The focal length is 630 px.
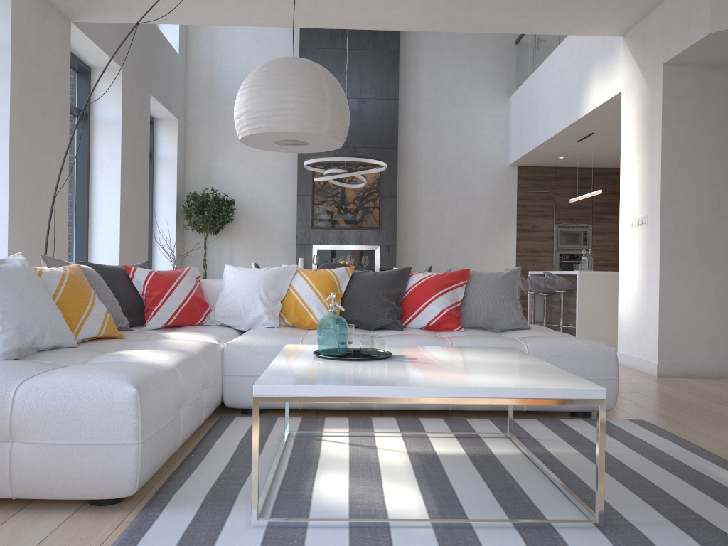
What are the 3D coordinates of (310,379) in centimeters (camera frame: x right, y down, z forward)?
(-17, 34, 204)

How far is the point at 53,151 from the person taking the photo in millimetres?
5350

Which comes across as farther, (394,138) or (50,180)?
(394,138)

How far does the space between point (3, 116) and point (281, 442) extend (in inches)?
138

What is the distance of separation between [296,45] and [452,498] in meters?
8.79

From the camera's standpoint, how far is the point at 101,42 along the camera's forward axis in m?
6.34

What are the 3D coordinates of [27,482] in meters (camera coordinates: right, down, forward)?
(-1.08, 0.67, 2.02)

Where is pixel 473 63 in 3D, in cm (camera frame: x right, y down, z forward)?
(170, -326, 983)

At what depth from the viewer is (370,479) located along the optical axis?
2379 millimetres

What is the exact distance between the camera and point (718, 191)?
16.6ft

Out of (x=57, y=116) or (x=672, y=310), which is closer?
(x=672, y=310)

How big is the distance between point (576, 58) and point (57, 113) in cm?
530

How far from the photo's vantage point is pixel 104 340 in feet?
10.2

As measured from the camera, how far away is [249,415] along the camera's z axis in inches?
136

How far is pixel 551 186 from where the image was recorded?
32.4 ft

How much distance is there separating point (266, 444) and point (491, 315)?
6.07 feet

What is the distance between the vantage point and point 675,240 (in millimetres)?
5048

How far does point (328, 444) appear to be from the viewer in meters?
2.85

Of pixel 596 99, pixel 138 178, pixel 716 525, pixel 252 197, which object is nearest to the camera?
pixel 716 525

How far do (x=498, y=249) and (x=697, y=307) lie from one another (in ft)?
16.0

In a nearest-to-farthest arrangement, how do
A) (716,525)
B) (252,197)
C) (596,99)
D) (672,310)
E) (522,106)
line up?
(716,525) < (672,310) < (596,99) < (522,106) < (252,197)

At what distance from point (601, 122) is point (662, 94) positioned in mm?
1979

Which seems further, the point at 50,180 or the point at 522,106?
the point at 522,106
